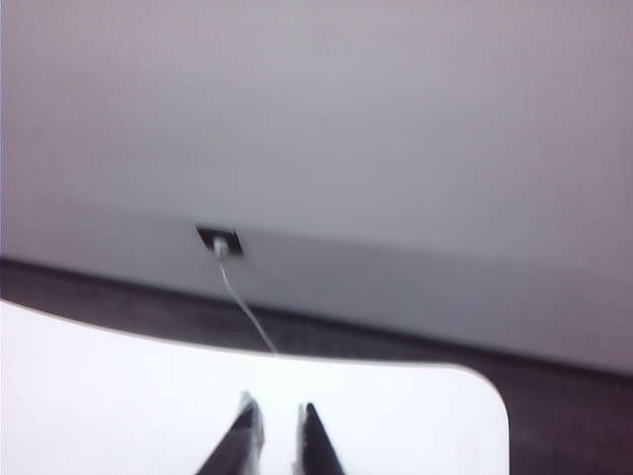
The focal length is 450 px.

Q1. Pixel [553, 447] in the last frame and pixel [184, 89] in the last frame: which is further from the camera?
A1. pixel [553, 447] in the last frame

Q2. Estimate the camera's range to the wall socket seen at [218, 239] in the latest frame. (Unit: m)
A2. 0.968

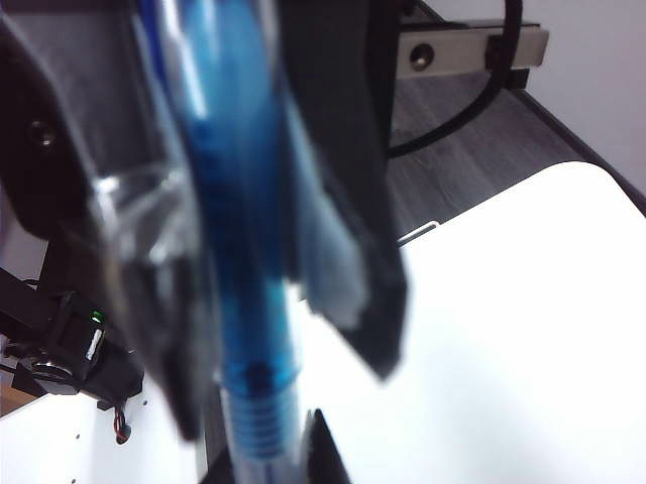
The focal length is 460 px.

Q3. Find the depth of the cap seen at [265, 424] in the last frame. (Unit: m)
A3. 0.076

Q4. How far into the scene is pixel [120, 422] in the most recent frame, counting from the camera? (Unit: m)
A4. 0.541

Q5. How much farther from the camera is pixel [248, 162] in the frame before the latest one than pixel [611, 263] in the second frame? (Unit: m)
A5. 0.258

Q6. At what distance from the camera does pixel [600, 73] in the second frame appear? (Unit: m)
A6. 1.037

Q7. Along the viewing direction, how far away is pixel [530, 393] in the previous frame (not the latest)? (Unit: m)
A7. 1.086

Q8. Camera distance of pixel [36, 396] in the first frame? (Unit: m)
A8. 0.475

